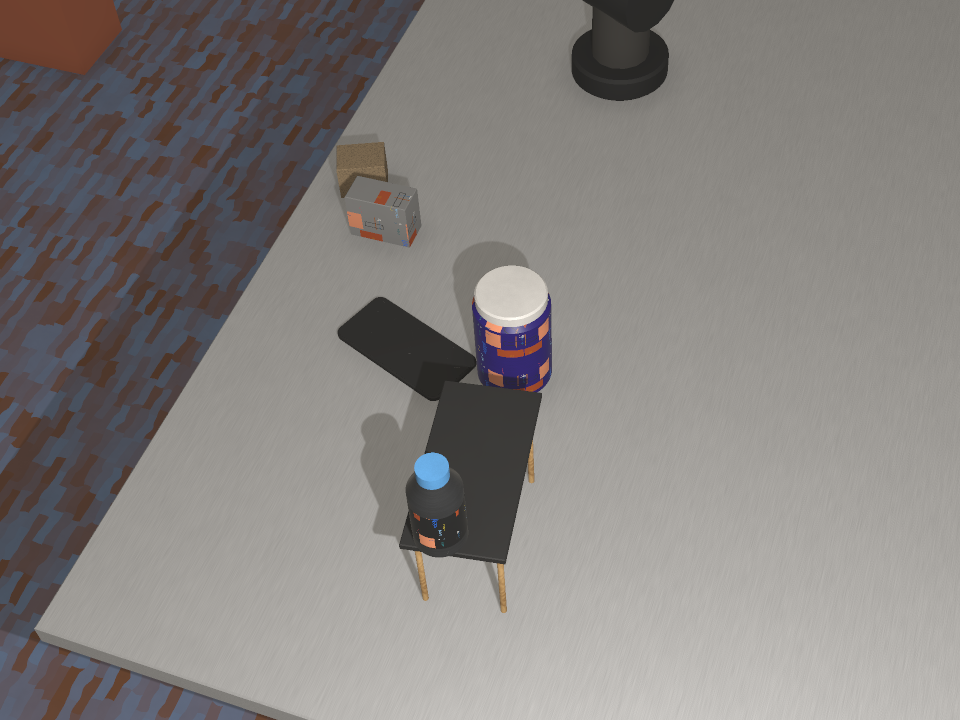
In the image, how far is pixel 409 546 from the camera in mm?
1242

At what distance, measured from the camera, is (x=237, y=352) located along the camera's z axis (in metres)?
1.57

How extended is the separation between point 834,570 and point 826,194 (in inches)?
21.28

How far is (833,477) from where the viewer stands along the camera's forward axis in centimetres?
142.1

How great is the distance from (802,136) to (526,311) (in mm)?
563

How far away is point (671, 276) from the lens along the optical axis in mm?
1612

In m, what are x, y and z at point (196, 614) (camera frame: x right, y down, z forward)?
(-0.285, 0.255, 1.356)

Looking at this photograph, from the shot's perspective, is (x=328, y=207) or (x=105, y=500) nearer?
(x=328, y=207)

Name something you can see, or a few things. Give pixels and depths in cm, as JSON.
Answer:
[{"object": "box", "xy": [360, 163], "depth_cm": 169.3}]

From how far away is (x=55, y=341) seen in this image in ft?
8.16

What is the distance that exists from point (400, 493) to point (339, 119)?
1.56 metres

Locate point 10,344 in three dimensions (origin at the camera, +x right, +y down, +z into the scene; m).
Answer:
(-0.865, -0.029, 2.488)

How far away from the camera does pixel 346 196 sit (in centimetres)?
163.3

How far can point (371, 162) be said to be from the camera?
1693 mm

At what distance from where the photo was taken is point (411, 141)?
1787mm

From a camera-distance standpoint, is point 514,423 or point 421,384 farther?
point 421,384

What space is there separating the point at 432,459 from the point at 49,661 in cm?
115.9

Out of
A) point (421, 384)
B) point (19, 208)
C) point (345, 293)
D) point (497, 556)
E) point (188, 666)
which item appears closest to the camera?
point (497, 556)
